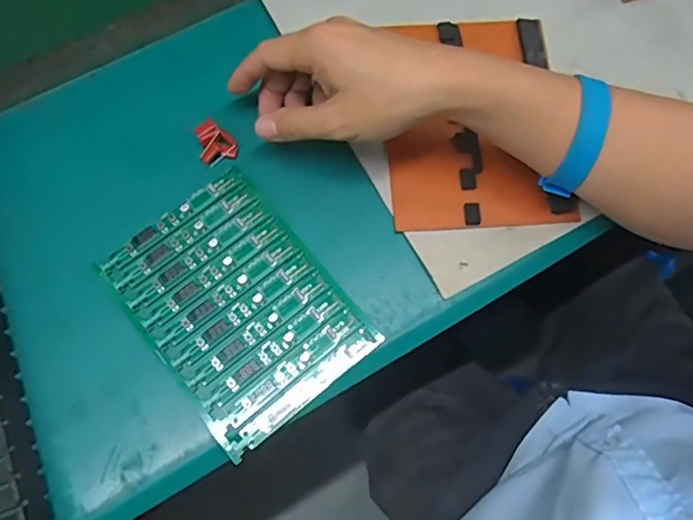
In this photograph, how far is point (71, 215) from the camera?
0.393 meters

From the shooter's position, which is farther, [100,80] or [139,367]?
[100,80]

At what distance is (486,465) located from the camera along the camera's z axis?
0.507 meters

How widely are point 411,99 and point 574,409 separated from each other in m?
0.341

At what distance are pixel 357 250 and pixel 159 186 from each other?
0.151 m

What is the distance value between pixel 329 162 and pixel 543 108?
15.1 cm

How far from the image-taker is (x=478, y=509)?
0.439 m

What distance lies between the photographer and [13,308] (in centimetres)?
37.0

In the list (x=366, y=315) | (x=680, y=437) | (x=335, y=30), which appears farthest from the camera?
(x=680, y=437)

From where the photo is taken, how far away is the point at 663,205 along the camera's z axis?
1.171ft

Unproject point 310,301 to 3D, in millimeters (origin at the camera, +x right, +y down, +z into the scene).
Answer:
(-24, 28, 373)

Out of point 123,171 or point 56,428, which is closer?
point 56,428

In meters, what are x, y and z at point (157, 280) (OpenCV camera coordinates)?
(-0.128, 0.014, 0.374)

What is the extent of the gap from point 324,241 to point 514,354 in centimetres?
33.4

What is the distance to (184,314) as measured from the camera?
14.50 inches

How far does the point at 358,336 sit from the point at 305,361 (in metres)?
0.039

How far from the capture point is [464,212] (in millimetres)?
391

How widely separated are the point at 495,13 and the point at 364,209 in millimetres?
213

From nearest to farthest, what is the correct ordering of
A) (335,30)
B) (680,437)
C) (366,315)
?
1. (335,30)
2. (366,315)
3. (680,437)

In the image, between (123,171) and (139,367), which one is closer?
(139,367)

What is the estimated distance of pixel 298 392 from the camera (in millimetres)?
357

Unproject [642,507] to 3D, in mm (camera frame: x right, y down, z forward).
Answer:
(173, 144, 323)

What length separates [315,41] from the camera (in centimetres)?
33.8
